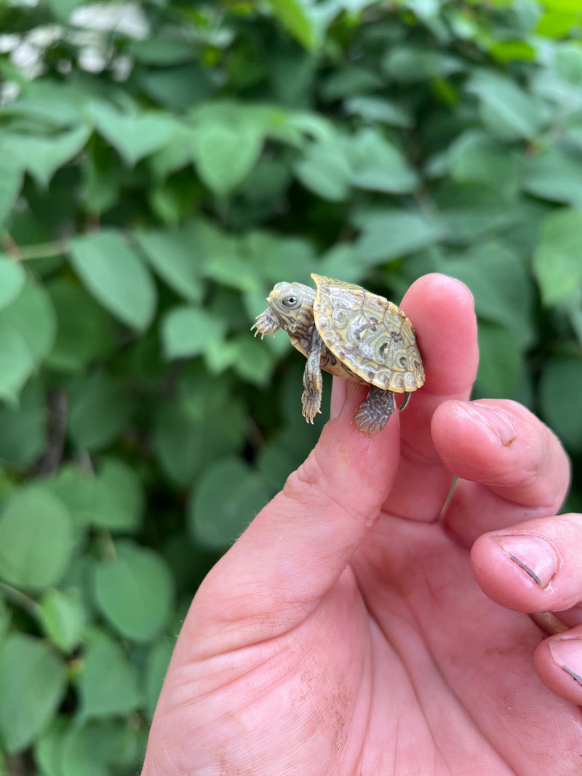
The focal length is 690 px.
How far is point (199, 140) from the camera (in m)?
0.16
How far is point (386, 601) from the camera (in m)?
0.14
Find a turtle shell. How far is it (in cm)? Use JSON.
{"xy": [367, 334], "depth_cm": 12.0}
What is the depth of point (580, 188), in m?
0.17
